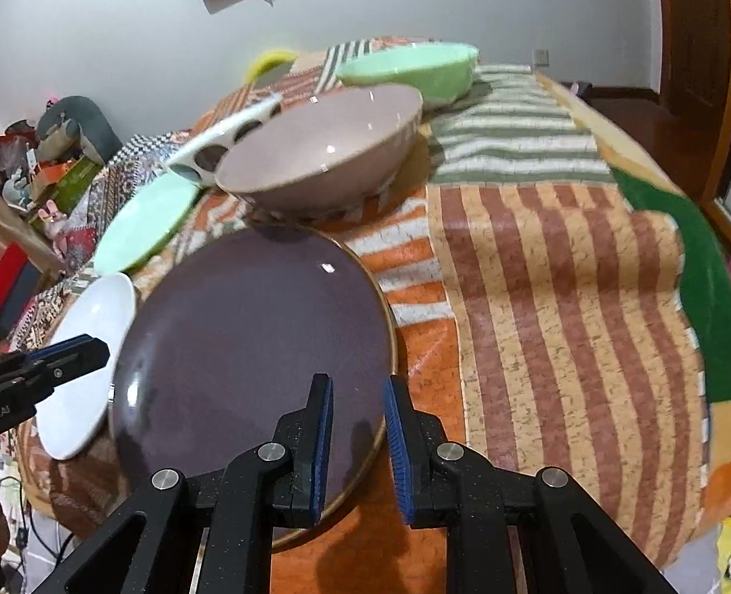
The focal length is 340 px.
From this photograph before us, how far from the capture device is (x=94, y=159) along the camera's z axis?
121.7 centimetres

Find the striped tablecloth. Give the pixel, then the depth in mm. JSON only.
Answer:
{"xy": [546, 290], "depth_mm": 158}

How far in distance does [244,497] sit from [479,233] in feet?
0.49

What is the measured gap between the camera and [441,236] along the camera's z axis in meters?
0.17

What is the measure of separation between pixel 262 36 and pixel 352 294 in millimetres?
1546

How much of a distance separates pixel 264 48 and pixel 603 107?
5.649ft

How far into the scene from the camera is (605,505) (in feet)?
0.31

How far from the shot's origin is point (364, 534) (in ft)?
0.39

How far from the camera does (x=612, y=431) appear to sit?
0.11 meters

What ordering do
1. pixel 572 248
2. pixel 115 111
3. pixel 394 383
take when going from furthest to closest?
pixel 115 111 → pixel 572 248 → pixel 394 383

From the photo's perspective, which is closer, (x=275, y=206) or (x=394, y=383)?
(x=394, y=383)

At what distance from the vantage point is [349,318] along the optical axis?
0.17 m

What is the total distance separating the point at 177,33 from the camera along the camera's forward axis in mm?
1029

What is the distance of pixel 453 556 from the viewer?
0.163 ft

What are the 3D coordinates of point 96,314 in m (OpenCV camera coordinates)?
(-0.276, 0.016, 0.276)

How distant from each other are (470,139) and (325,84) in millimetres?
452

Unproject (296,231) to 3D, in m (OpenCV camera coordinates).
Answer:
(-0.041, -0.039, 0.201)

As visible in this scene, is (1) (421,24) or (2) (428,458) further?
(1) (421,24)
